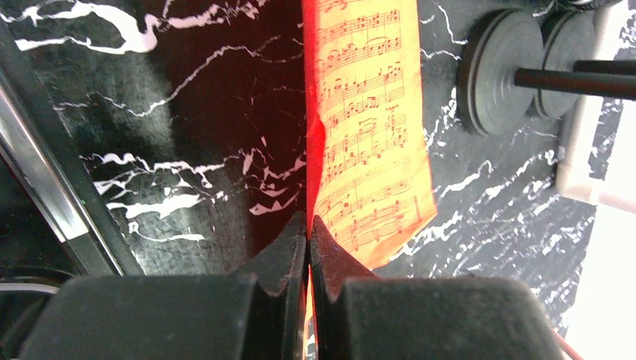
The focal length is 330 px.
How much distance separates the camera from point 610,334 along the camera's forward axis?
0.70 m

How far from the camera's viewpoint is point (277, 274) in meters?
0.08

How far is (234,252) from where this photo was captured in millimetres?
211

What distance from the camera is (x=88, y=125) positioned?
15.0cm

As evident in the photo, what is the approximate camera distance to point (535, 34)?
28.7cm

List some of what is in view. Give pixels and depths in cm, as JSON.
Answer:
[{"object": "table", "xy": [187, 113], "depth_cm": 17.1}, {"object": "red music sheet", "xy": [367, 150], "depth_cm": 23.3}]

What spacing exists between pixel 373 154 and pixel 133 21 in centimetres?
16.5

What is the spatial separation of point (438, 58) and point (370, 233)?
0.15 metres

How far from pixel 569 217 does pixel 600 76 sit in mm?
389

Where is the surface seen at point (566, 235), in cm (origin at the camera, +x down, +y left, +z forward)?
(9.0, -43.9, 55.2)

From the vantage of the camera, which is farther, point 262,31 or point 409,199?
point 409,199

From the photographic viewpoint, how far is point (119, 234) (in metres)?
0.17

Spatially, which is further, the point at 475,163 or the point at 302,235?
the point at 475,163

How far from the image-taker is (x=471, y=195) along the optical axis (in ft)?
1.14

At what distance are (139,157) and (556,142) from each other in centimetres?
48.7

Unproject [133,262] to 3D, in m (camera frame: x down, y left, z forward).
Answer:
(0.044, 0.099, 0.180)

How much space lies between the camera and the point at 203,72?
169mm

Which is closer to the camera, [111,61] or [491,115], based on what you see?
[111,61]
